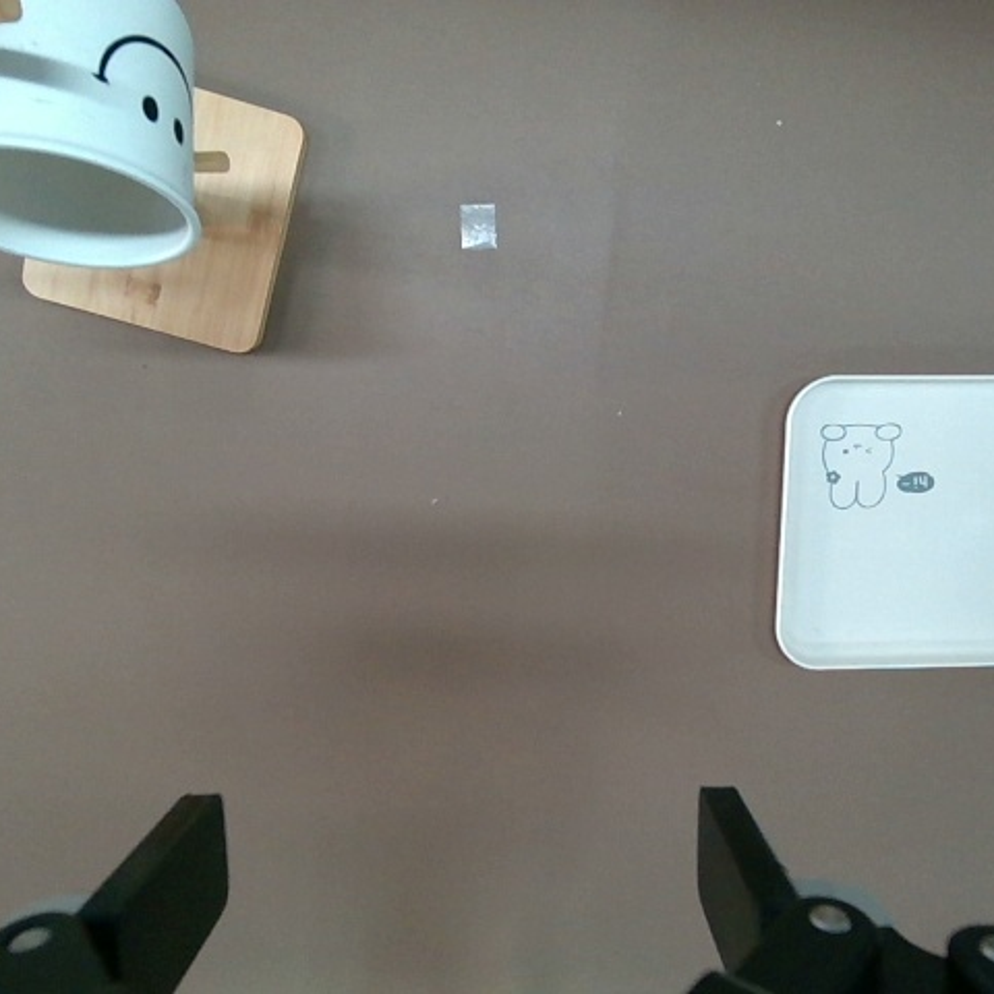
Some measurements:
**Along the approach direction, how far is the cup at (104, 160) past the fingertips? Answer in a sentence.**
For the fingertips to be even with the cup, the arm must advance 4.4 in.

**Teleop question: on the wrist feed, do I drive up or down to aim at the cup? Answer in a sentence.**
In the wrist camera image, pointing straight at the cup requires the gripper to move up.

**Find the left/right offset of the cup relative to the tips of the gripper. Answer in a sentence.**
For the fingers to line up with the cup, the hand should shift 5.0 in to the left.

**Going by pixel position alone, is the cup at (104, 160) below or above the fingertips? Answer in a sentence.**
In the picture, the cup at (104, 160) is above the fingertips.

